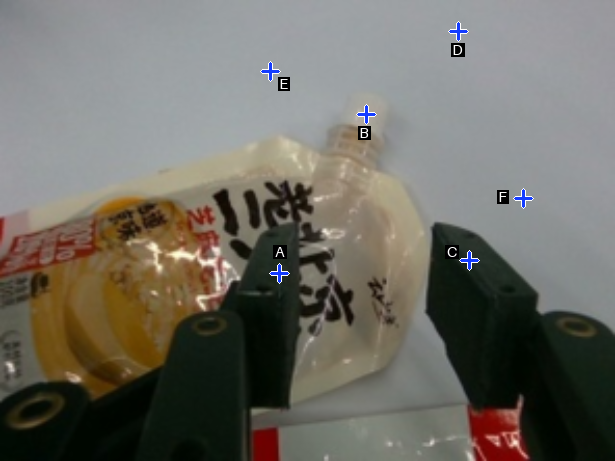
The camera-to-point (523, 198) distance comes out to 15.5 centimetres.
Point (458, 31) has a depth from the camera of 19.2 centimetres.
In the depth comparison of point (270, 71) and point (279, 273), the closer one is point (279, 273).
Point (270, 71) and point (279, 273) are 13.5 centimetres apart.
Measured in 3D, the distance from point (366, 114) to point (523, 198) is 6.8 centimetres.
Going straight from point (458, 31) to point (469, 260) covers 15.4 centimetres.
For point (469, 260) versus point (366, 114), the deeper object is point (366, 114).
